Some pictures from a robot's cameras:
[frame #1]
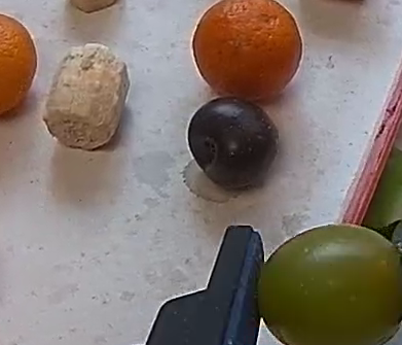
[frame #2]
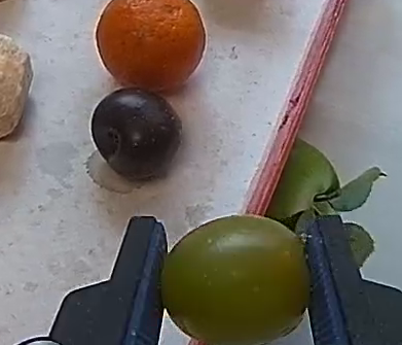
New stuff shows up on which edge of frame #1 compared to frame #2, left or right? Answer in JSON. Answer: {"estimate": "left"}
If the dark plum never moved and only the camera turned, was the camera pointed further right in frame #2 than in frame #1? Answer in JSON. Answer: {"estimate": "yes"}
